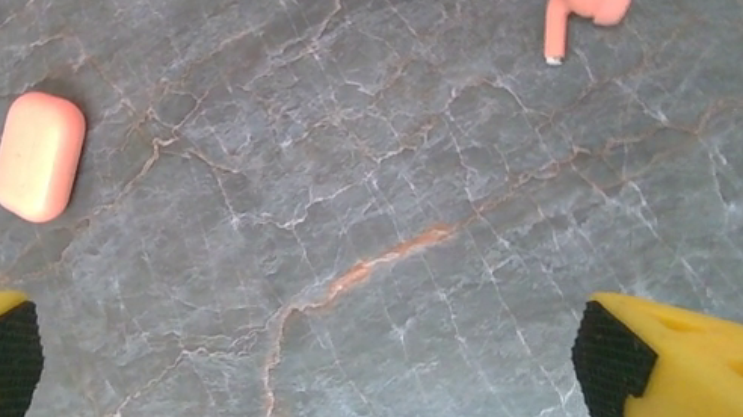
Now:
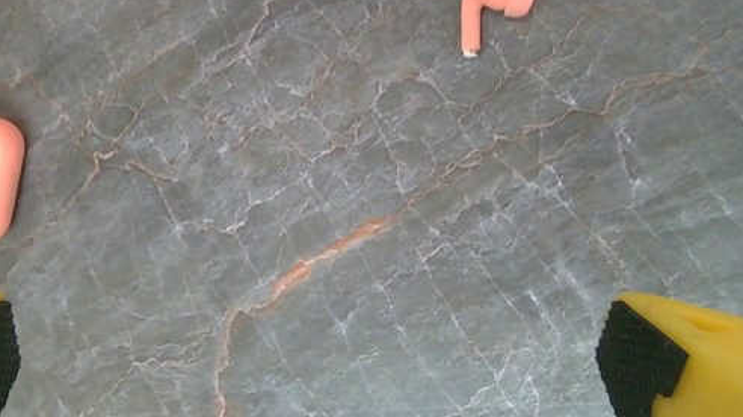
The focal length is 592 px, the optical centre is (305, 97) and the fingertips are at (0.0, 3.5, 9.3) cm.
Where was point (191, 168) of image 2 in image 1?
[252, 160]
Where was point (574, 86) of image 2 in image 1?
[666, 101]
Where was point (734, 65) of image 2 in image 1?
out of view
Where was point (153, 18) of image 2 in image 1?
[220, 7]
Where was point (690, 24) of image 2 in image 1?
out of view
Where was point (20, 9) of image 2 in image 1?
out of view
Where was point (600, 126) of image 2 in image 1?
[692, 145]
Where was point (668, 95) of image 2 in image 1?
out of view
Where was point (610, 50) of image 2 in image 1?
[709, 65]
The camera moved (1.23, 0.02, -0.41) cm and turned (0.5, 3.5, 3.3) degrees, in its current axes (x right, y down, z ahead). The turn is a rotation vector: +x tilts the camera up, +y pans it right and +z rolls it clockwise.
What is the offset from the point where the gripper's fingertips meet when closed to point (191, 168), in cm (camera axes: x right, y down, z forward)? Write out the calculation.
In image 1: (252, 160)
Lens distortion: small
Corrected for the turn = (252, 160) rotated by (-0.5, -3.5, -3.3) degrees = (219, 170)
Parallax in x = 219 - 191 = 28 px
Pixels from centre = 219 - 305 = -86 px
Depth = (focal length × move right - pixels from centre × move ahead) / parallax = (592 × 1.23 - (-86) × (-0.41)) / 28 = (728.16 - 35.26) / 28 = 692.9 / 28 = 24.7 cm
Right of the camera = (x - centre x) × depth / focal length = (191 - 305) × 24.7 / 592 = -4.8 cm
Down from the camera = (y - centre y) × depth / focal length = (168 - 97) × 24.7 / 592 = 3.0 cm
Offset = (right, down, depth) - fingertips = (-4.8, 3.0, 24.7) - (0.0, 3.5, 9.3) = (-4.8, -0.5, 15.4) cm
Between the fingers? no
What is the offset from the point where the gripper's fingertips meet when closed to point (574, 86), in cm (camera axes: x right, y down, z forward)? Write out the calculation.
In image 1: (666, 101)
Lens distortion: small
Corrected for the turn = (666, 101) rotated by (-0.5, -3.5, -3.3) degrees = (618, 87)
Parallax in x = 618 - 574 = 44 px
Pixels from centre = 618 - 305 = 313 px
Depth = (focal length × move right - pixels from centre × move ahead) / parallax = (592 × 1.23 - 313 × (-0.41)) / 44 = (728.16 - (-128.33)) / 44 = 856.49 / 44 = 19.5 cm
Right of the camera = (x - centre x) × depth / focal length = (574 - 305) × 19.5 / 592 = 8.9 cm
Down from the camera = (y - centre y) × depth / focal length = (86 - 97) × 19.5 / 592 = -0.4 cm
Offset = (right, down, depth) - fingertips = (8.9, -0.4, 19.5) - (0.0, 3.5, 9.3) = (8.9, -3.9, 10.2) cm
Between the fingers? no
